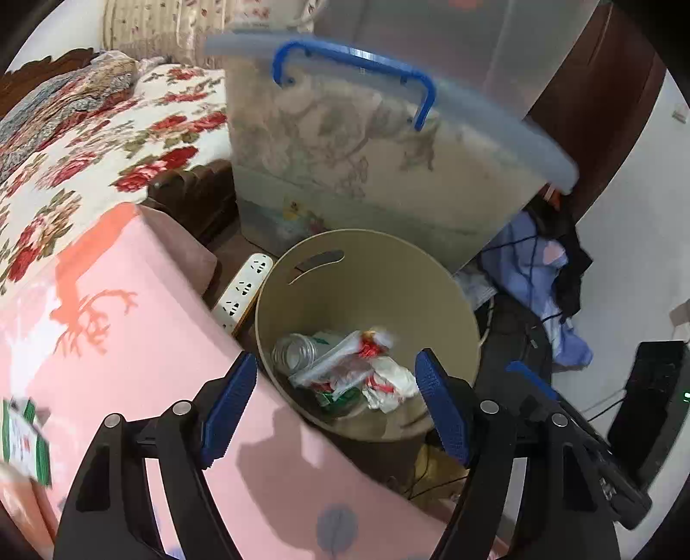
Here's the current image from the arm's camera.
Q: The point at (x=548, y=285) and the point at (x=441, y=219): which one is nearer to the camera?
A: Looks like the point at (x=441, y=219).
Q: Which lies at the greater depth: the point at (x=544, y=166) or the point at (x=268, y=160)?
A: The point at (x=268, y=160) is farther.
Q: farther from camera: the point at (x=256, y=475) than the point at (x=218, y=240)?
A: nope
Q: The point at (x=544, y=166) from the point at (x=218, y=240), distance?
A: Approximately 20.7 inches.
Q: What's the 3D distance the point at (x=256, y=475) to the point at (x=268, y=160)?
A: I get 13.4 inches.
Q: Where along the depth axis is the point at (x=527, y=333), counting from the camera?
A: I'd estimate 20.6 inches.
